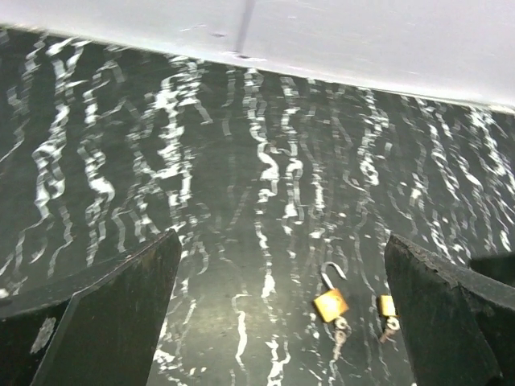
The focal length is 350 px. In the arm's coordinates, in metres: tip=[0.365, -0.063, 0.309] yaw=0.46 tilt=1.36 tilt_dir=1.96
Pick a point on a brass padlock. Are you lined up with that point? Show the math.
Brass padlock: pixel (330, 301)
Spot straight below the gripper: (202, 321)
Error right in the picture ~ 0.155 m
Error up in the picture ~ 0.027 m
Picture right, in the arm's axes = (cos(yaw), sin(yaw)) = (cos(0.46), sin(0.46)) = (0.896, 0.444)
Picture up, in the arm's axes = (-sin(yaw), cos(yaw)) = (-0.444, 0.896)
Move = error right * picture right + error up * picture up = 0.155 * (0.896, 0.444) + 0.027 * (-0.444, 0.896) = (0.127, 0.093) m
Target = tip + move = (0.365, -0.063) + (0.127, 0.093) = (0.492, 0.030) m
Distance to move = sqrt(0.127**2 + 0.093**2) = 0.157 m
Lined up (within 0.02 m)? 0.157 >= 0.02, so no
